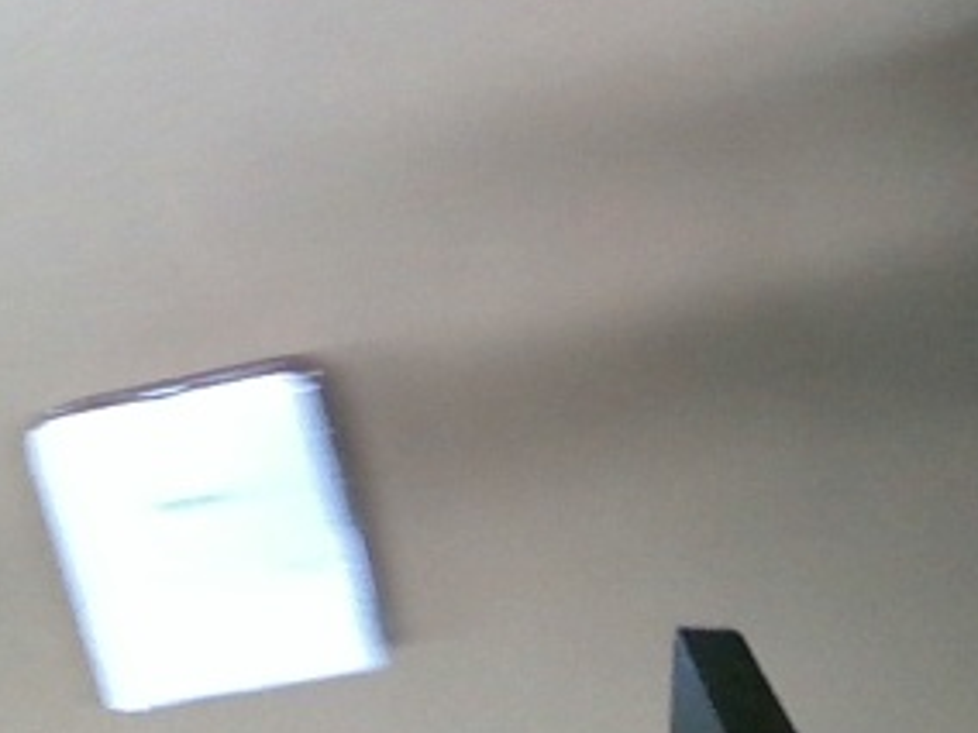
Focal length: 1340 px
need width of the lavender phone ~8.4 cm
